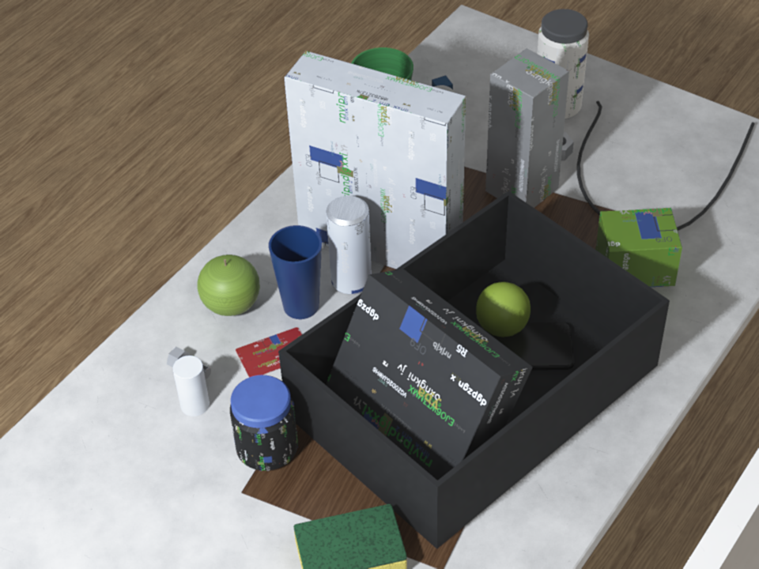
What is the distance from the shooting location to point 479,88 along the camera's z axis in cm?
213.1

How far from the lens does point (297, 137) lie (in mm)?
1788

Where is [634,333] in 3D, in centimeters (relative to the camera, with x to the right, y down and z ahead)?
(29.5, 5.7, 165.1)

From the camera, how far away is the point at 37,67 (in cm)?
326.1

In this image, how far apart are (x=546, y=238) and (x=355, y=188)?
249 mm

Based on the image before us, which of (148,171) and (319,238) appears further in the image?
(148,171)

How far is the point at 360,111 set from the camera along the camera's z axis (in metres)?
1.705

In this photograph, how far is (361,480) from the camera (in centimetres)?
165.0

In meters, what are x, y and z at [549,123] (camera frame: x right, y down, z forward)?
(0.222, -0.209, 1.860)

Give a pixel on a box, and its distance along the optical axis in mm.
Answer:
(424, 372), 1592 mm

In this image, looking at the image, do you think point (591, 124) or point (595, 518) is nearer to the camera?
point (595, 518)

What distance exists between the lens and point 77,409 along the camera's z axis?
173.8cm

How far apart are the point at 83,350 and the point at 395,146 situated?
45.56 inches

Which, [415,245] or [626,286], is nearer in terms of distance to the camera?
[626,286]

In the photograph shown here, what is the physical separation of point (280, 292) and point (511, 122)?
37.1cm

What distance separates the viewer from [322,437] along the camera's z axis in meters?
1.672

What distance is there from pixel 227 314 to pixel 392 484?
1.164 feet

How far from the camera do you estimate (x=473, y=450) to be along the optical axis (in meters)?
1.578
